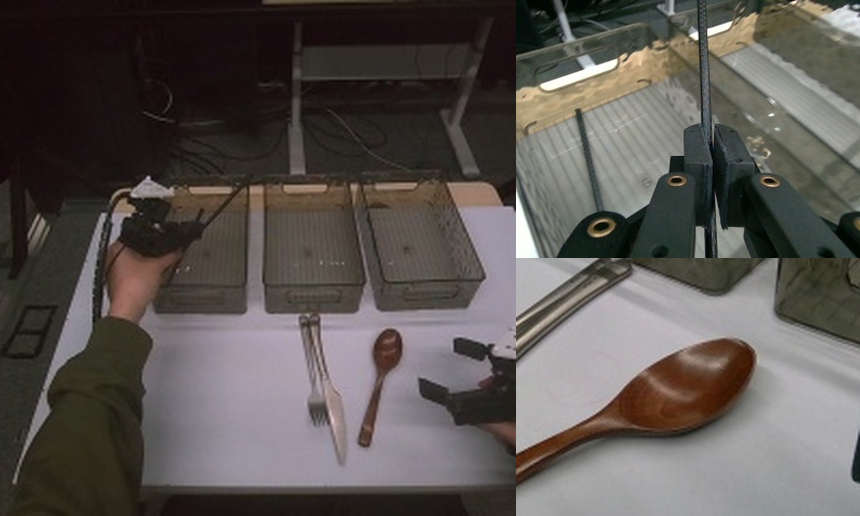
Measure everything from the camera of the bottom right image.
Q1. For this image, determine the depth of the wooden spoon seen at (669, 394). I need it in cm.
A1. I'd estimate 18 cm.

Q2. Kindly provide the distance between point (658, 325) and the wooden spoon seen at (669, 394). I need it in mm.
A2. It's about 66 mm.

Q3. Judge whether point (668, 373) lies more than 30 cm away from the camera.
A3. No.

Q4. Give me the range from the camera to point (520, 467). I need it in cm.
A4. That's 16 cm.

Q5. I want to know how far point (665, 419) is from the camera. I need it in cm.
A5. 17 cm, roughly.

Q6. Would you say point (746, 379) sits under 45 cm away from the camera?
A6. Yes.

